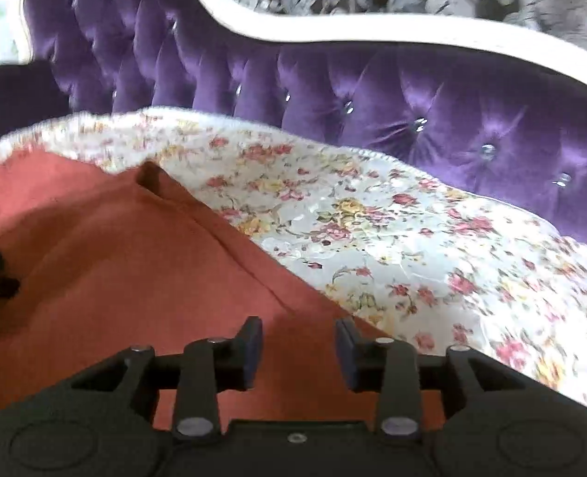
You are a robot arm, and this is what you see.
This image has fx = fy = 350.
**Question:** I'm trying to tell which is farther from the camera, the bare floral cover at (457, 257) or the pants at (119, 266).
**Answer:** the bare floral cover

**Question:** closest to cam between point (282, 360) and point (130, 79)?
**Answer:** point (282, 360)

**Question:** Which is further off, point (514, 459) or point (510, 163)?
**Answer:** point (510, 163)

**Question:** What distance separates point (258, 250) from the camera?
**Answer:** 25.7 cm

